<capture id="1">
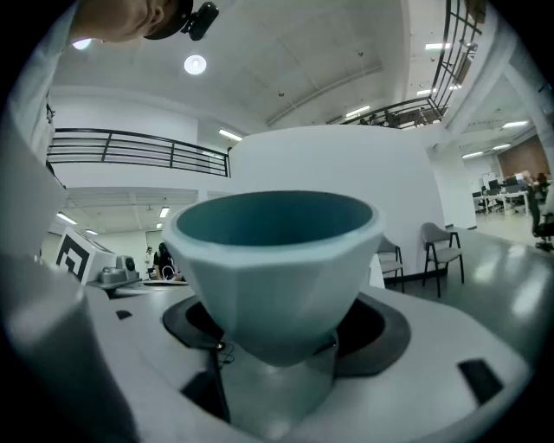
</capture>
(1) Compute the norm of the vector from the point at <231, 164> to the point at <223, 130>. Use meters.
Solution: The distance is about 2.54 m.
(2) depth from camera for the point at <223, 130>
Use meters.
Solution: Estimated at 4.59 m.
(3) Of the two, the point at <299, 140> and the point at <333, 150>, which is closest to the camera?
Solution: The point at <333, 150> is closer.
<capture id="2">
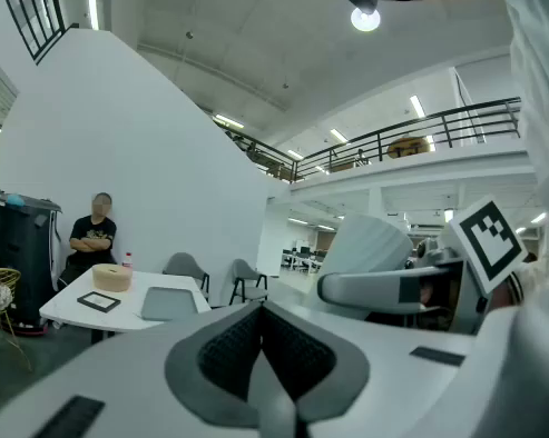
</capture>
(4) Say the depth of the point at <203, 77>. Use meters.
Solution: 4.43 m.
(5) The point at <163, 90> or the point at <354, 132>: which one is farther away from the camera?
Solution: The point at <354, 132>, by depth.
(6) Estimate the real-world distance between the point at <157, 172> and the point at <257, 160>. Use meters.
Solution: Estimated: 3.39 m.
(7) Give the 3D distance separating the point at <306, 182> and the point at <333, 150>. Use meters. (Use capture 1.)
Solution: roughly 0.71 m
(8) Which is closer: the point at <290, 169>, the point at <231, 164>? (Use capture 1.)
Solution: The nearer one is the point at <290, 169>.
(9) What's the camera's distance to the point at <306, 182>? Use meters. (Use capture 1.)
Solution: That's 2.20 m.
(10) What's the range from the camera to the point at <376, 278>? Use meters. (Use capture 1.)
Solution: Roughly 0.62 m from the viewpoint.
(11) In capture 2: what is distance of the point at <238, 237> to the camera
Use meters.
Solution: Approximately 2.28 m.
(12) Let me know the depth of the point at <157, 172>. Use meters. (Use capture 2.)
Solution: That's 1.64 m.
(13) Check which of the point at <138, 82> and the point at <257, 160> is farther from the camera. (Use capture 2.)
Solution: My answer is the point at <257, 160>.
